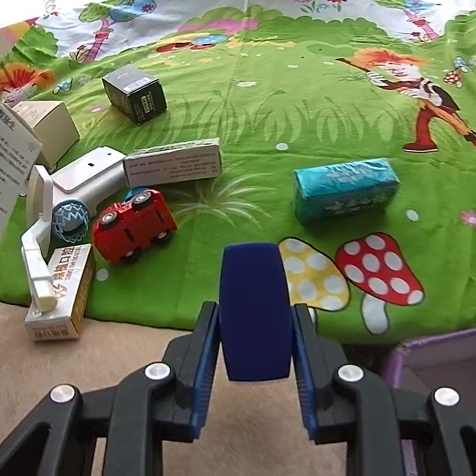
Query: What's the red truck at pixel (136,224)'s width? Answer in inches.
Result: 1.4 in wide.
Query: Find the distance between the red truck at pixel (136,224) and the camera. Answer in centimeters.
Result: Its depth is about 20.0 cm.
